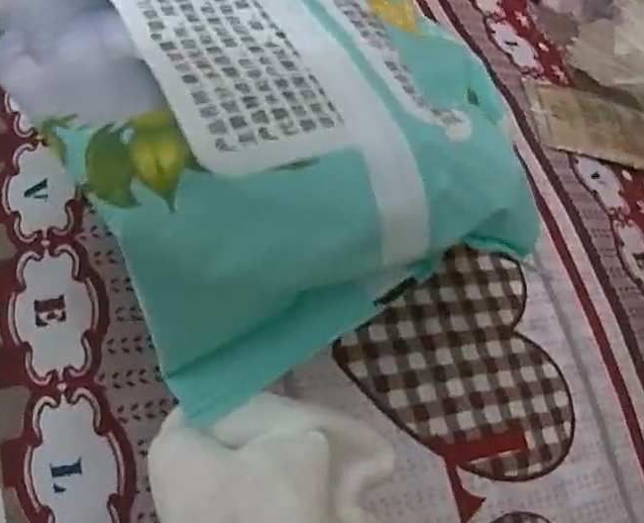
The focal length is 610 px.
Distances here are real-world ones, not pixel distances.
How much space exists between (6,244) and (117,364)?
41mm

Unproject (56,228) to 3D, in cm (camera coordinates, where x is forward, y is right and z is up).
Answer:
(13.3, -6.1, 1.0)

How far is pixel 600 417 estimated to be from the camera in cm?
14.8

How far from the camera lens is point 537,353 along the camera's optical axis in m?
0.152

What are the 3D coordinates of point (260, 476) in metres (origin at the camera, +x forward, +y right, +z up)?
(0.092, -0.010, -0.034)

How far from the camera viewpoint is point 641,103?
239 mm

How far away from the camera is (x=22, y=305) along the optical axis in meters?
0.121

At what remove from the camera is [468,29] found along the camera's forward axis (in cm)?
22.6

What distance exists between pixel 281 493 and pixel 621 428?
0.348ft

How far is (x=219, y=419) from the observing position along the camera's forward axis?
10.1 centimetres

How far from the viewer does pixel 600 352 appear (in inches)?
6.26

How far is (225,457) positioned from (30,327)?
5.6cm

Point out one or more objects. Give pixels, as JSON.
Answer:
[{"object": "teal plastic package", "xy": [271, 126]}]

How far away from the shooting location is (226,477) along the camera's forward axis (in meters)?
0.093
